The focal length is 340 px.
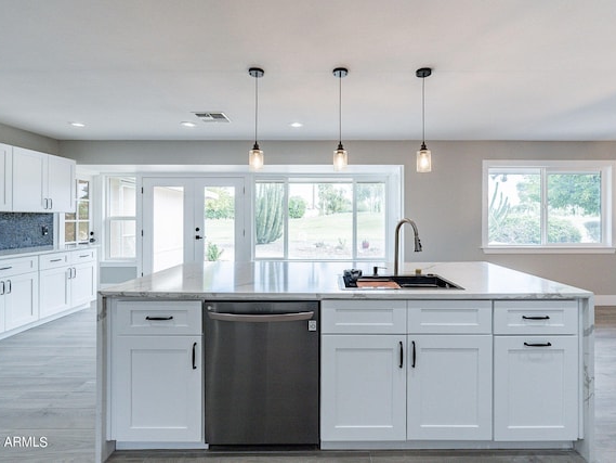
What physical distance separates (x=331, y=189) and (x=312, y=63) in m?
3.47

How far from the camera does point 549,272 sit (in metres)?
4.95

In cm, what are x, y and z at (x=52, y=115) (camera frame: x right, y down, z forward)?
(-284, -129, 389)

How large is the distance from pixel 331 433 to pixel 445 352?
0.74 meters

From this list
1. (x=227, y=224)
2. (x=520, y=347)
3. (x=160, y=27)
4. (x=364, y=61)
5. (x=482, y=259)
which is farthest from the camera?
(x=227, y=224)

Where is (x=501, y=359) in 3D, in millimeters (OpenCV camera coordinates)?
(1015, 669, 1775)

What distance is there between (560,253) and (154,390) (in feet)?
18.0

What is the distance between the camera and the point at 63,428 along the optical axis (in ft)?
7.03

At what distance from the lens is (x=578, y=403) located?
5.79ft

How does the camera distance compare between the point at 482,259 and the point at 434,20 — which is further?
the point at 482,259

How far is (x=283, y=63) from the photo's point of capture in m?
2.56

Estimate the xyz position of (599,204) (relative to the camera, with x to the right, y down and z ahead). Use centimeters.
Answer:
(433, -40, 500)

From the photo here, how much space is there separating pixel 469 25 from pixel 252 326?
2156 mm

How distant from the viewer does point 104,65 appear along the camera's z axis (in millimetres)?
2642

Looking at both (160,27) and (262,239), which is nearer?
(160,27)

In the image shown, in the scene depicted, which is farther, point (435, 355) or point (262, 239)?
point (262, 239)

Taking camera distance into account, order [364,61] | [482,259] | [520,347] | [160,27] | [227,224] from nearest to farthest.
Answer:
[520,347]
[160,27]
[364,61]
[482,259]
[227,224]

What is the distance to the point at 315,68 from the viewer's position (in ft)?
8.66

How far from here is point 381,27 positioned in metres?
2.07

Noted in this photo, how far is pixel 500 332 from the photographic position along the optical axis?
69.8 inches

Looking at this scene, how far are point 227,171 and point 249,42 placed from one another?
3.46 metres

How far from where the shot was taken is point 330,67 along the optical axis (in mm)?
2614

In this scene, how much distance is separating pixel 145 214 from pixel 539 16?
5690mm
